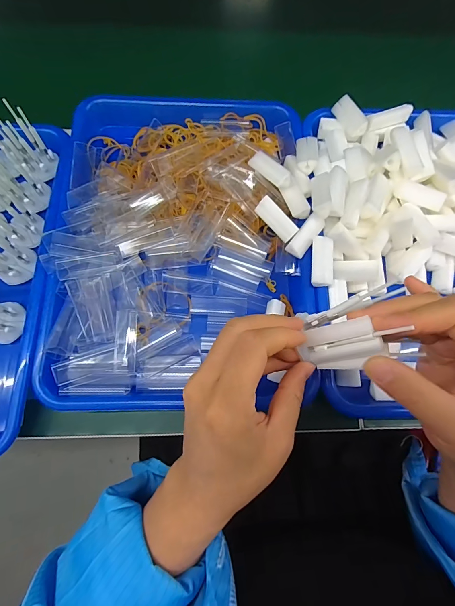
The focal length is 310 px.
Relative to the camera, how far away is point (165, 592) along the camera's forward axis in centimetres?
18.8

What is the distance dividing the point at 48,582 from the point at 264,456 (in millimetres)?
193

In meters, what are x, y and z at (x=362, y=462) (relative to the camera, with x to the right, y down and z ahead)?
(0.166, 0.196, 0.385)

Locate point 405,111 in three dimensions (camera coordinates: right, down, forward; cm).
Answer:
(19.6, -21.1, 34.5)

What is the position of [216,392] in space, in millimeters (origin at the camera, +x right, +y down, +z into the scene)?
(-6, 47, 165)

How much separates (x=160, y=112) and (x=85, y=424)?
1.128ft

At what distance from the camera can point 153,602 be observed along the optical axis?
7.40 inches

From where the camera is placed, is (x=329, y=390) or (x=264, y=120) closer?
(x=329, y=390)

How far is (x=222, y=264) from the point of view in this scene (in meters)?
0.32

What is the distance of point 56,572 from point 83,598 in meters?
0.05

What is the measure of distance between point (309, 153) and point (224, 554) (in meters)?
0.34

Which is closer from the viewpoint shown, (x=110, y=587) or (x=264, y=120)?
(x=110, y=587)

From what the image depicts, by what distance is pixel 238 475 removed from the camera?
17.4cm

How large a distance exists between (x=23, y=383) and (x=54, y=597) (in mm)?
152

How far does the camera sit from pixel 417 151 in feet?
0.98

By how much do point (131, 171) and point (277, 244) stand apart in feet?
0.58

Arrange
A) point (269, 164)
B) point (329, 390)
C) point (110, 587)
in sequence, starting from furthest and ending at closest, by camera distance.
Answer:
1. point (269, 164)
2. point (329, 390)
3. point (110, 587)

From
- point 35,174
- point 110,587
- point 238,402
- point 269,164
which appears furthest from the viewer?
point 35,174

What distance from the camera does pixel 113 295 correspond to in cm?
29.0

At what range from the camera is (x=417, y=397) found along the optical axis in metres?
0.17

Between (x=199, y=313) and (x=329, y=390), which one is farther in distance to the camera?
(x=199, y=313)

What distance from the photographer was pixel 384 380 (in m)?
0.17

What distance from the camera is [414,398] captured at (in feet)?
0.55
